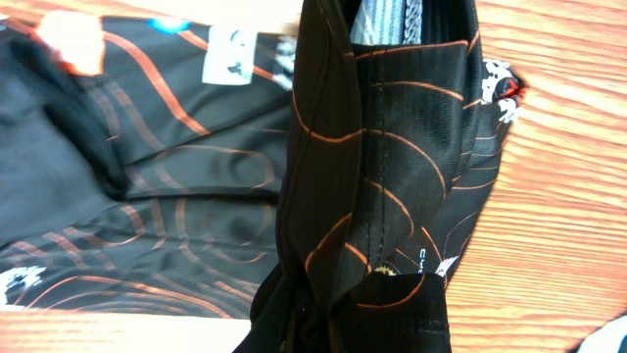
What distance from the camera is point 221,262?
0.202 meters

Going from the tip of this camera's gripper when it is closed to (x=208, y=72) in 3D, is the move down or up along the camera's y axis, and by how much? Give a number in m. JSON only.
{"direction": "up", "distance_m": 0.090}

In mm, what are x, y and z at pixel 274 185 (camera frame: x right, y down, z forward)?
(-22, 6, 191)

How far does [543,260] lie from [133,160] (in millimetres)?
280

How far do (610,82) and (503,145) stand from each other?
6.9cm

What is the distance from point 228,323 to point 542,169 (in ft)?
0.770

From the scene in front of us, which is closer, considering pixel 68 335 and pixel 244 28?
pixel 244 28

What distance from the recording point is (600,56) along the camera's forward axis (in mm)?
179

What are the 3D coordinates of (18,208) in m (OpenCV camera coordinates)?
(-0.144, 0.016, 0.155)

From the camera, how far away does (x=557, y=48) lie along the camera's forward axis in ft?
0.579

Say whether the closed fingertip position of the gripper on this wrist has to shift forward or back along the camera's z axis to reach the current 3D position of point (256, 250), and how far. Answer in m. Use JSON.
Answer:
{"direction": "forward", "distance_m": 0.105}

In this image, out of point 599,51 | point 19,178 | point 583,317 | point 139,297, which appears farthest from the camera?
point 583,317

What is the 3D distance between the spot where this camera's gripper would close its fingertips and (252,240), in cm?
10.7

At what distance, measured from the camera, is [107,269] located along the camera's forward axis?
0.200 m

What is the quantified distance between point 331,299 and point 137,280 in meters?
0.181

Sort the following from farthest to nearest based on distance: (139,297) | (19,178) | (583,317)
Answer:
(583,317)
(139,297)
(19,178)

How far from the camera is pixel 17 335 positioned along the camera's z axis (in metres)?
0.219

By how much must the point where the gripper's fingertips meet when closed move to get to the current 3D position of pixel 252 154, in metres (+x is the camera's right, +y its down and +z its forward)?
(-0.034, -0.047, 0.090)

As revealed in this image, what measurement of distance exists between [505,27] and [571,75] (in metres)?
0.051

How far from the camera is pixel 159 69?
16.8cm

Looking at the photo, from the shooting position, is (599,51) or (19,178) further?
(599,51)

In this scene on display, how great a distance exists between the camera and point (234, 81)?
172mm

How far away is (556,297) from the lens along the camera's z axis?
0.237m

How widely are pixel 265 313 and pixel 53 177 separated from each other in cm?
15.0

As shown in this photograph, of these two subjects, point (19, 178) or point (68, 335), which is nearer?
point (19, 178)

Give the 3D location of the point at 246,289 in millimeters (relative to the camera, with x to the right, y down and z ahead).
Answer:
(-43, 76, 212)

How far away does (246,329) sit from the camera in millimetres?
230
